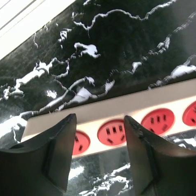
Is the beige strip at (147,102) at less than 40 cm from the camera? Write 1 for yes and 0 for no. 1
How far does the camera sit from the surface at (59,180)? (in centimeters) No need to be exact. It's about 9 cm away.
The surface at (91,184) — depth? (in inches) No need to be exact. I'd estimate 10 in.
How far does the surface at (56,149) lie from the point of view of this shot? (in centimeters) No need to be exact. Maybe 8 cm.
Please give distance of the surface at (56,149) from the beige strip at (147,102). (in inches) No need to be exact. They're about 4 in apart.
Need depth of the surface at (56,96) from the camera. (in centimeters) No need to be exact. It's about 17 cm away.
